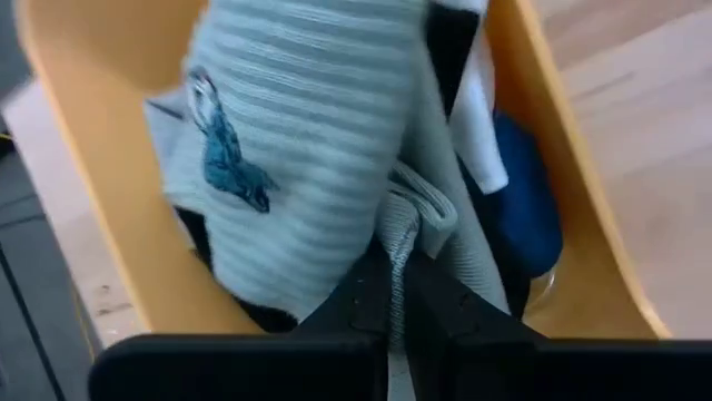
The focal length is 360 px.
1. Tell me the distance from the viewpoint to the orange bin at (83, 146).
about 11.9 centimeters
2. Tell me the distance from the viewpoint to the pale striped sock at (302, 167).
about 9.0 centimeters
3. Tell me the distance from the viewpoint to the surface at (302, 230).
about 9.3 centimeters
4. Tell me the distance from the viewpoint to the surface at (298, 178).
about 9.1 centimeters
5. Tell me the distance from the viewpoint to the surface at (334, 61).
about 8.2 centimeters
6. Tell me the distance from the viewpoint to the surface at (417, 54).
about 8.2 centimeters
